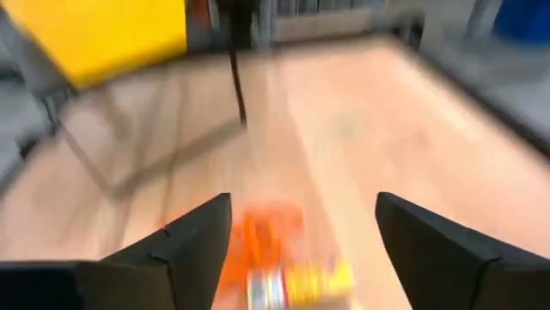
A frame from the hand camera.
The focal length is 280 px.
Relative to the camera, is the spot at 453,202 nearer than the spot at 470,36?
Yes.
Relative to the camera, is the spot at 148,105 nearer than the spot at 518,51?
Yes.
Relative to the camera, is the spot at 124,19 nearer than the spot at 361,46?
Yes.
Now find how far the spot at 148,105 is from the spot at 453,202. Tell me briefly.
About 52.6 cm, straight-line.
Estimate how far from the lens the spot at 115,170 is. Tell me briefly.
Roughly 39.9 cm from the viewpoint.
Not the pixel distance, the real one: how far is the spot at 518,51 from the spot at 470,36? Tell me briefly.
Looks like 40.5 cm.
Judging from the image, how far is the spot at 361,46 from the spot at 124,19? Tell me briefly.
Estimated: 56.3 cm.
